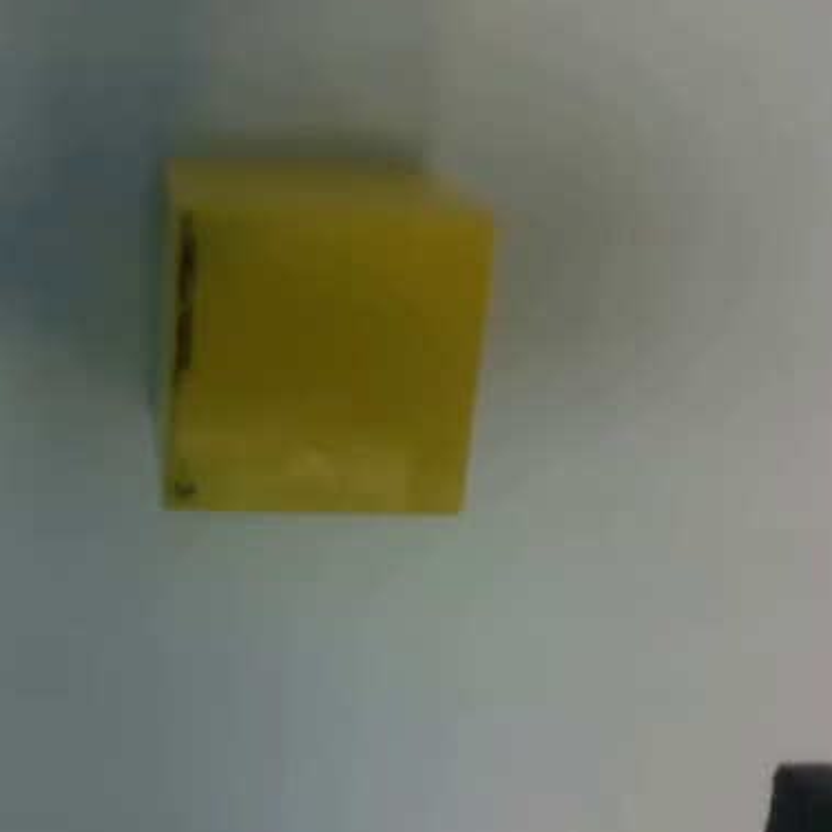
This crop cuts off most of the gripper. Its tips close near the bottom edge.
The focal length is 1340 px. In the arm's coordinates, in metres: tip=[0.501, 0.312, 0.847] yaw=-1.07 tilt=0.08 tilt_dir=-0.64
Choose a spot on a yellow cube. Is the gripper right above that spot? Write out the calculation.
Yellow cube: pixel (321, 341)
Where the gripper would land: (199, 476)
Offset right in the image: about 0.013 m
Offset up in the image: about 0.030 m
Image right, in the arm's axes = (cos(yaw), sin(yaw)) = (cos(-1.07), sin(-1.07)) = (0.480, -0.877)
Image up, in the arm's axes = (-sin(yaw), cos(yaw)) = (0.877, 0.480)
Move = offset right * image right + offset up * image up = 0.013 * (0.480, -0.877) + 0.030 * (0.877, 0.480) = (0.033, 0.003) m
Target = tip + move = (0.501, 0.312) + (0.033, 0.003) = (0.534, 0.315) m
Length of the move = sqrt(0.033^2 + 0.003^2) = 0.033 m
Lined up (within 0.02 m)? 0.033 >= 0.02, so no
